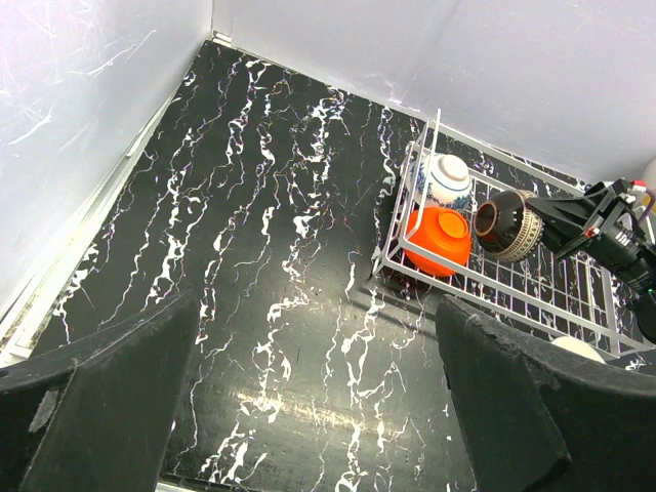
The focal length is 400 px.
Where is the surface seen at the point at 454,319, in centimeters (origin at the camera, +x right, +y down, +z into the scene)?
(4.3, 2.2, 12.8)

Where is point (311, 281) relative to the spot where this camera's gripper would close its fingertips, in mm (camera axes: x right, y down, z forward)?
(-12, 27, 424)

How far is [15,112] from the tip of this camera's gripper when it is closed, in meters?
0.390

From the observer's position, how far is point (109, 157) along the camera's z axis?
0.568 metres

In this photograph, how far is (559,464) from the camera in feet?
0.249

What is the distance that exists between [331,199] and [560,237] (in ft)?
1.105

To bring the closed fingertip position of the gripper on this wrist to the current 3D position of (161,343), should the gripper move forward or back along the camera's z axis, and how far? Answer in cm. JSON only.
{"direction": "back", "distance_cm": 3.3}

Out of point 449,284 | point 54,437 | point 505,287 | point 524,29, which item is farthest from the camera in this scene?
point 524,29

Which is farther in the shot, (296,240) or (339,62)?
(339,62)

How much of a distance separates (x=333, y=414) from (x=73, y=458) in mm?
455

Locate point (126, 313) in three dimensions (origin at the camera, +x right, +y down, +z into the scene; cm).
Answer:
(-23.2, 7.7, 47.8)

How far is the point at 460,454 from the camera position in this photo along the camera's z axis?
51.4 centimetres

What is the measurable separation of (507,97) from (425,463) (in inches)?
26.49

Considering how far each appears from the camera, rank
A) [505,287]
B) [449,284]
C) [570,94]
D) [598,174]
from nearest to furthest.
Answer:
1. [505,287]
2. [449,284]
3. [570,94]
4. [598,174]

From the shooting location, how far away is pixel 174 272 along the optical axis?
1.705 ft

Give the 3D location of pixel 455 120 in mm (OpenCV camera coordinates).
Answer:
(283, -269, 839)

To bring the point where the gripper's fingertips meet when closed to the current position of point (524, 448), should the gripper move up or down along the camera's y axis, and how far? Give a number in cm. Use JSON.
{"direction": "down", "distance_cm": 2.6}

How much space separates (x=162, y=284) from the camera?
50.8 cm

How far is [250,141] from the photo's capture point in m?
0.665

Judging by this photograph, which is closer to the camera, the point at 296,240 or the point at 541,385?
the point at 541,385

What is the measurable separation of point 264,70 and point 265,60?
0.089 feet

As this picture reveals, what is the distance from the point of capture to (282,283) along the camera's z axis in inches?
21.96

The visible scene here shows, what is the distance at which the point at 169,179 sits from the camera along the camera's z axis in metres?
0.585

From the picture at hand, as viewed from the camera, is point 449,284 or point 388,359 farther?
point 449,284

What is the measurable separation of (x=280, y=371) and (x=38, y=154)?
36.5cm

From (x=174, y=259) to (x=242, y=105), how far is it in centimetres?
32.1

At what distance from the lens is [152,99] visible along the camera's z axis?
0.627 metres
